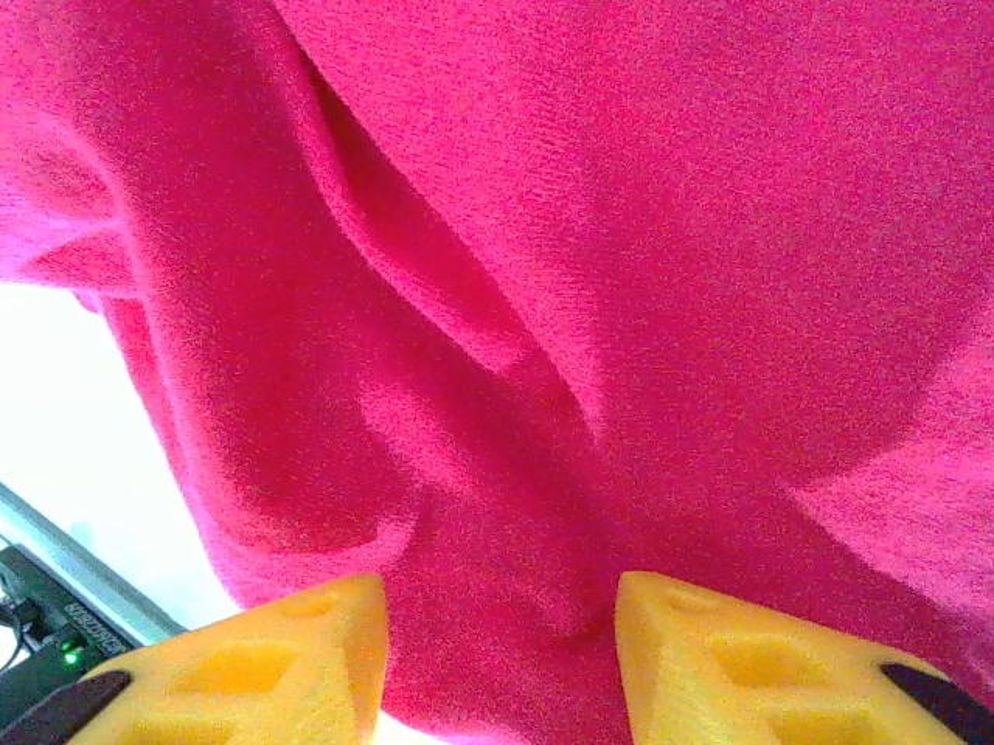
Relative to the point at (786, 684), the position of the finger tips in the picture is higher.
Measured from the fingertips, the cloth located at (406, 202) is 7 cm away.
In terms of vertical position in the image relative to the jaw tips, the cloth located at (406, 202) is further up.
